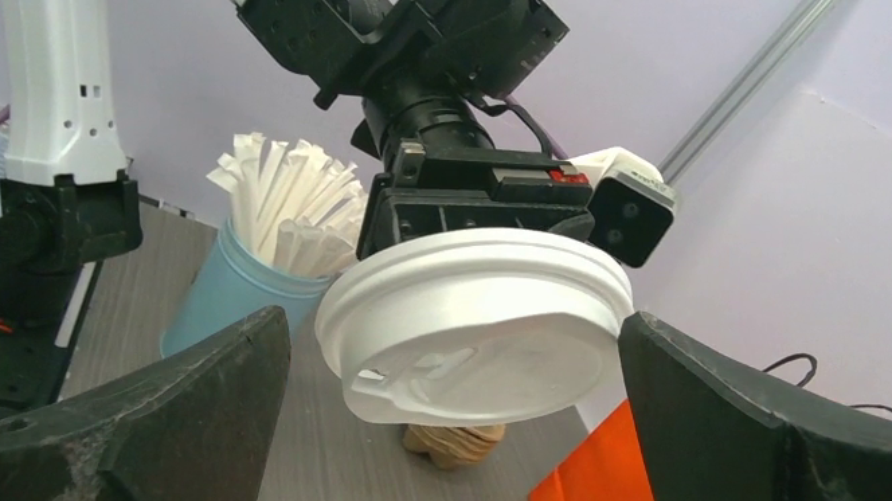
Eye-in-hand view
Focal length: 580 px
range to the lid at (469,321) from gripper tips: 0.8 centimeters
